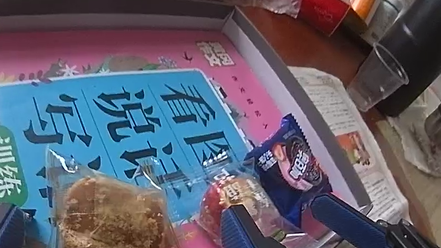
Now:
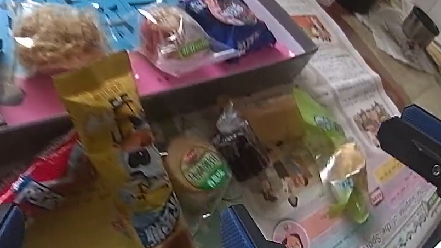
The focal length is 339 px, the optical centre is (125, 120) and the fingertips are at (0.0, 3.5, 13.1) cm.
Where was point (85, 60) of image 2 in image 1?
out of view
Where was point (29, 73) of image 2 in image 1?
out of view
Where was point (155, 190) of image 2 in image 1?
out of view
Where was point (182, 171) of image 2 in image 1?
out of view
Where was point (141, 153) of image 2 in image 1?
out of view
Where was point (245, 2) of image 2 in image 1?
[307, 140]
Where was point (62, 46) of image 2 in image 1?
out of view
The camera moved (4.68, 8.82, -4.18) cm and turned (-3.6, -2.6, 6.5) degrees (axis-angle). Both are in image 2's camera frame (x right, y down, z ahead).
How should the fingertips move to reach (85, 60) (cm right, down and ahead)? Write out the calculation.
In image 1: out of view, so can't triangulate
Depth ≈ 19.0 cm
Right of the camera = (x - centre x) × depth / focal length = (85 - 125) × 19.0 / 339 = -2.2 cm
Down from the camera = (y - centre y) × depth / focal length = (60 - 120) × 19.0 / 339 = -3.4 cm
Offset = (right, down, depth) - fingertips = (-2.2, -3.4, 19.0) - (0.0, 3.5, 13.1) = (-2.2, -6.9, 5.9) cm
If I closed now, would that point be between the fingertips? no
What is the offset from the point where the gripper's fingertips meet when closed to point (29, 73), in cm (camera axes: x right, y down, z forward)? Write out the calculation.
In image 1: out of view, so can't triangulate
Depth ≈ 18.5 cm
Right of the camera ≈ -5.4 cm
Down from the camera ≈ -2.7 cm
Offset = (right, down, depth) - fingertips = (-5.4, -2.7, 18.5) - (0.0, 3.5, 13.1) = (-5.4, -6.2, 5.4) cm
If I closed now, would that point be between the fingertips? no
